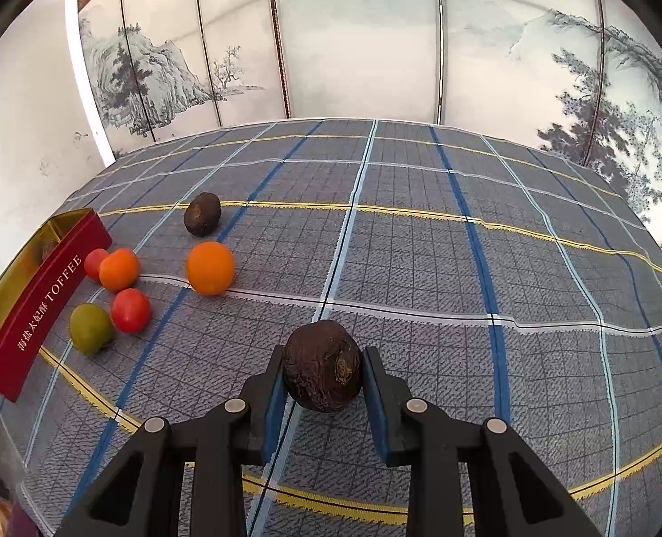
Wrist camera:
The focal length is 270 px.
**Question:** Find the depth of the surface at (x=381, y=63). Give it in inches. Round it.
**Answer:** The camera is separated from the surface at (x=381, y=63) by 25 inches.

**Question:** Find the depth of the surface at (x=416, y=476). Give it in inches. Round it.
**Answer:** The camera is separated from the surface at (x=416, y=476) by 2 inches.

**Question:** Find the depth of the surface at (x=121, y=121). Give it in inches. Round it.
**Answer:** The camera is separated from the surface at (x=121, y=121) by 43 inches.

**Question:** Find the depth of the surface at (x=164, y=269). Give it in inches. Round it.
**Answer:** The camera is separated from the surface at (x=164, y=269) by 8 inches.

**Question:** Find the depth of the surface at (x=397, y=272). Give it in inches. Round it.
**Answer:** The camera is separated from the surface at (x=397, y=272) by 7 inches.

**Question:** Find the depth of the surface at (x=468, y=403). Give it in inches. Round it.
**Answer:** The camera is separated from the surface at (x=468, y=403) by 4 inches.

